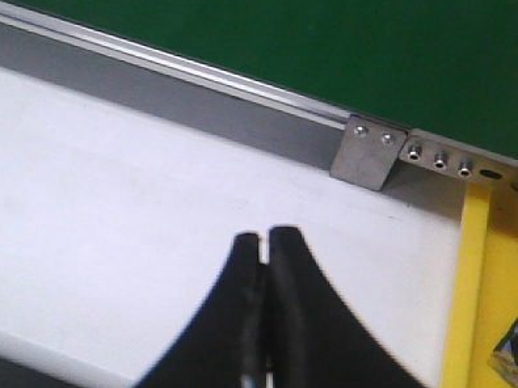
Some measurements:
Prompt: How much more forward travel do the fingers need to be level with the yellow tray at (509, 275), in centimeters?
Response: 22.4 centimeters

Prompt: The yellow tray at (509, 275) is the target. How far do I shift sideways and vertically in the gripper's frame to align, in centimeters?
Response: 14.0 centimeters right, 15.6 centimeters down

